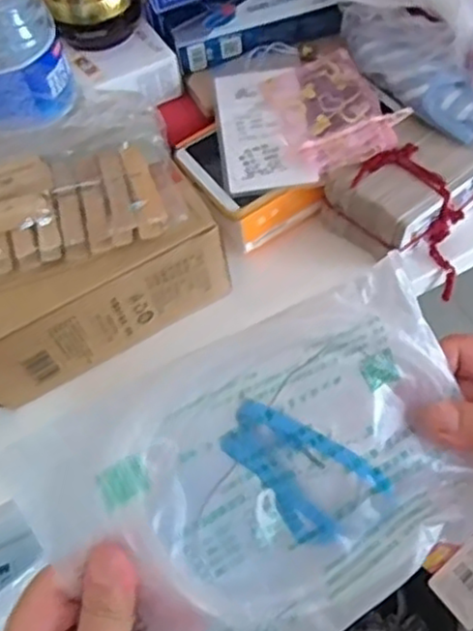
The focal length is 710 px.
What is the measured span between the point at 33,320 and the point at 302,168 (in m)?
0.20

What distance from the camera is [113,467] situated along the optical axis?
11.76 inches

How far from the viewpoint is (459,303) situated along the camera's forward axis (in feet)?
2.11

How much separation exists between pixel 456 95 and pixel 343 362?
0.24 meters

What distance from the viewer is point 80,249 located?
42.4cm

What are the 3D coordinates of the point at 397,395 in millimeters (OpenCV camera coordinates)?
(74, 37, 323)

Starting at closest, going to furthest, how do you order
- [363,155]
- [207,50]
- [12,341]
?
[12,341] → [363,155] → [207,50]

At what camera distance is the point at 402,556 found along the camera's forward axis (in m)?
0.32

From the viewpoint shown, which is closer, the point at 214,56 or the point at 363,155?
the point at 363,155

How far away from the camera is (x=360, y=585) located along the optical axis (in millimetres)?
307

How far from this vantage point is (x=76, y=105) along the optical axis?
421 millimetres

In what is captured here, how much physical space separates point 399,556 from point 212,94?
33.9cm

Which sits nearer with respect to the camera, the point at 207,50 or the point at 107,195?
the point at 107,195

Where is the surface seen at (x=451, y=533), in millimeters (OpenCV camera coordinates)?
(101, 102, 327)

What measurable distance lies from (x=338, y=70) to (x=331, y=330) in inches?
10.04

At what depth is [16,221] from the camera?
0.42m

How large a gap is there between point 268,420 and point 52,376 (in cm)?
19.4

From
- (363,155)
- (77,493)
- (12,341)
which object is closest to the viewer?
(77,493)

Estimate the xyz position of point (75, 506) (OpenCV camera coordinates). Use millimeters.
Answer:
(-66, 79, 298)

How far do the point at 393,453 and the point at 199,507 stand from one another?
89mm

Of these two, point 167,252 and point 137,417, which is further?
point 167,252

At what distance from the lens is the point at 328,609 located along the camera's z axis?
0.30 metres

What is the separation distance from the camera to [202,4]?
1.702 ft
